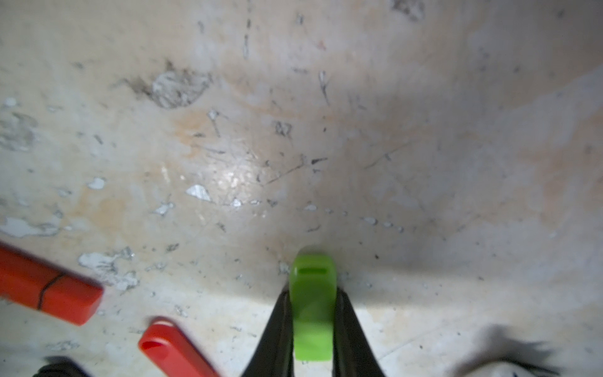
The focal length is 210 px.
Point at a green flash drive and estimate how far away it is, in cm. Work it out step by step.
Pixel: (313, 277)
Edge pixels: (291, 307), (335, 307)
Apparent size = 335 - 291 = 44 px
Real size ≈ 1.6 cm
Distance from the camera = focal length × real size / apparent size = 210 × 1.6 / 44 = 7.6 cm
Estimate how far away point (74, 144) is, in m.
0.065
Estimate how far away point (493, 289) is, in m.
0.089
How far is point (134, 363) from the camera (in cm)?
11.7
